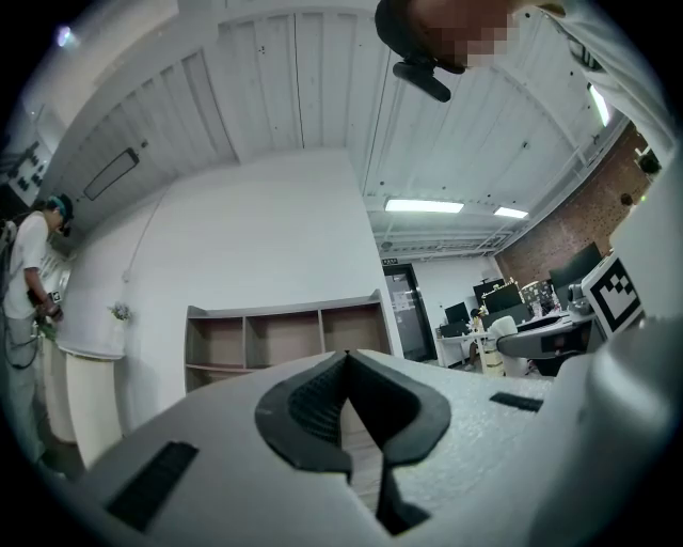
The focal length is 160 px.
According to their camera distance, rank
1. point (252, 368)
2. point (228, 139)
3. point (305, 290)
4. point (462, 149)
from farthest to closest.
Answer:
1. point (462, 149)
2. point (228, 139)
3. point (305, 290)
4. point (252, 368)

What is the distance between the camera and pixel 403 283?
4025 millimetres

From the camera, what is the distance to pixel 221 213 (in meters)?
0.974

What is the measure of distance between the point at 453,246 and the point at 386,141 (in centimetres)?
345.7

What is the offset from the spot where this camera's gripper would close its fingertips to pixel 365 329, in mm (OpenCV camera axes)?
(93, 222, 613)

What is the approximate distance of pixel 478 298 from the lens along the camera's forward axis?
3345mm

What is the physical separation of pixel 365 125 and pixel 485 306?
309.3cm

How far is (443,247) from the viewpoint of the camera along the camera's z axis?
149.85 inches

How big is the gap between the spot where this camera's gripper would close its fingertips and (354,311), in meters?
0.662

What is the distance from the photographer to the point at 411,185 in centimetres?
207.0

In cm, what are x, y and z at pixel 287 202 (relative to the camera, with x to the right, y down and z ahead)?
(-39.1, -47.4, 104.1)

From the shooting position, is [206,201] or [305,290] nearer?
[305,290]

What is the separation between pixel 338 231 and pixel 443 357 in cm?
376.7

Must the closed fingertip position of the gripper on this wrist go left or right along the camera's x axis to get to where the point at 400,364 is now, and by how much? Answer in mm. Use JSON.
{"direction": "right", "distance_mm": 26}

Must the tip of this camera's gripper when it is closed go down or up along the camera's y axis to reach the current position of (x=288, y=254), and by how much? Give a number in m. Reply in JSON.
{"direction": "up", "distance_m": 0.141}

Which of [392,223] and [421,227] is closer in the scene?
[392,223]

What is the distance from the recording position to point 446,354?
3.073 metres

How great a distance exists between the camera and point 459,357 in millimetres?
3032

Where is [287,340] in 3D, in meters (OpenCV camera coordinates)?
(-0.256, 0.317, 0.678)

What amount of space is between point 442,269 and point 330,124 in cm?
420.5

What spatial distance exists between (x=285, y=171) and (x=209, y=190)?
2.301 ft

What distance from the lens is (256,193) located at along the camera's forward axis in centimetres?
106.9

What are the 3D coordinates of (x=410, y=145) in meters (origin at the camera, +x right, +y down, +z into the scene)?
(0.769, -1.446, 1.519)

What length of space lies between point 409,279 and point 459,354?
7.308 feet

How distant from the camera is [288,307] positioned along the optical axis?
28.24 inches

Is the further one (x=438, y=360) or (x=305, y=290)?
(x=438, y=360)

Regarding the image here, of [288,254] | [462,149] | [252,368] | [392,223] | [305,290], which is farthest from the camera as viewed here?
[392,223]
